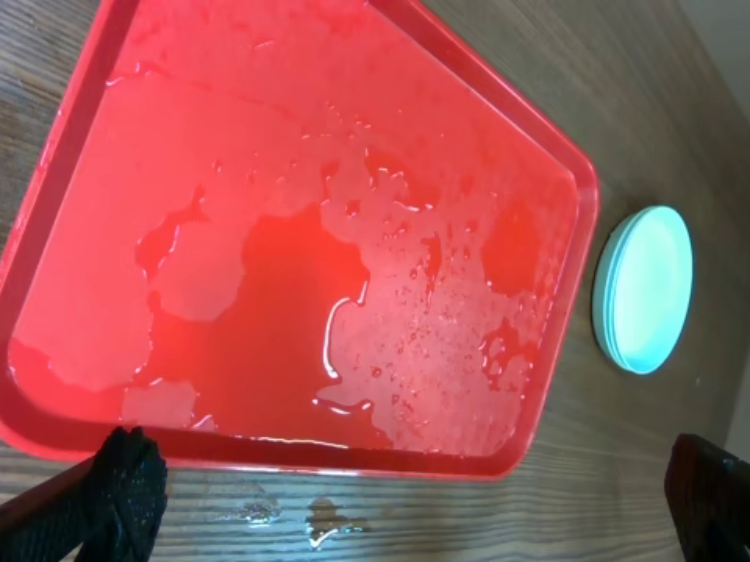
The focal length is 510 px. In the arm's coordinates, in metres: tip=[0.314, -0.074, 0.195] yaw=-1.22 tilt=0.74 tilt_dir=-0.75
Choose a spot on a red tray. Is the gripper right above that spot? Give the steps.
Red tray: pixel (286, 280)
Spot straight below the gripper: (151, 300)
Error right in the image ≈ 0.073 m
Error up in the image ≈ 0.005 m
Image right, in the arm's axes = (cos(yaw), sin(yaw)) = (cos(-1.22), sin(-1.22)) = (0.344, -0.939)
Image up, in the arm's axes = (-sin(yaw), cos(yaw)) = (0.939, 0.344)
Move = error right * image right + error up * image up = 0.073 * (0.344, -0.939) + 0.005 * (0.939, 0.344) = (0.030, -0.067) m
Target = tip + move = (0.314, -0.074) + (0.030, -0.067) = (0.344, -0.141) m
Distance to move = sqrt(0.030^2 + (-0.067)^2) = 0.073 m
Lined up (within 0.02 m)? 0.073 >= 0.02, so no
